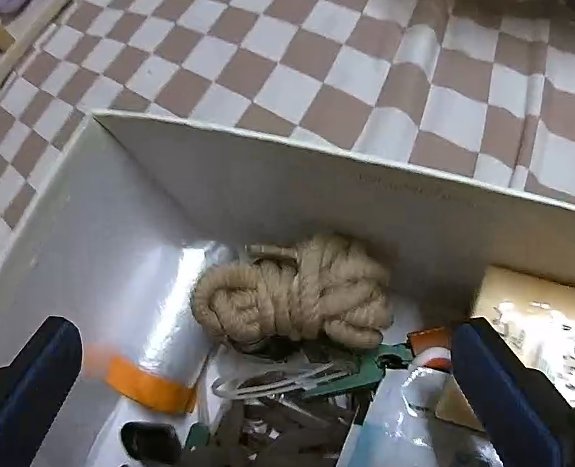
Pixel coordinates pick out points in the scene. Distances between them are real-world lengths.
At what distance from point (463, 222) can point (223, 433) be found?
0.12 m

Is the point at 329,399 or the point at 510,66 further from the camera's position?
the point at 510,66

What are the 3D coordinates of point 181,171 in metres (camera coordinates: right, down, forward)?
(-0.044, -0.025, 0.178)

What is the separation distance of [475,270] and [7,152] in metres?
0.40

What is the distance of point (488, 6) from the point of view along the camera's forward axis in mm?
275

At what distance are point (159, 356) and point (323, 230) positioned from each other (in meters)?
0.10

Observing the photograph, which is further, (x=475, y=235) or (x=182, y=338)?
(x=182, y=338)

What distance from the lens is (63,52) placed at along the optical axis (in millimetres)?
387

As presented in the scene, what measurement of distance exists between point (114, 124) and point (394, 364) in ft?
0.48

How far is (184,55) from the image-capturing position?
331 mm

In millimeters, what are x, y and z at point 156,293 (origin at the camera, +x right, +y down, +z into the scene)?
(-65, 31, 211)

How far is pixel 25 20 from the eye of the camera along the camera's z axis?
419mm

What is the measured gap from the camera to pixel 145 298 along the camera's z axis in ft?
0.69

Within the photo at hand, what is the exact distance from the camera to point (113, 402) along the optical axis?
22.2cm

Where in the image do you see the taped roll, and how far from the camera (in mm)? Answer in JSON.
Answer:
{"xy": [158, 347], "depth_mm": 198}

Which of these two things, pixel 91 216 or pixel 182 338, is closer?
pixel 91 216

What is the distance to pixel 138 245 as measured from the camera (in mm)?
209

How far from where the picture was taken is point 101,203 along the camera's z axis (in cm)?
18.0
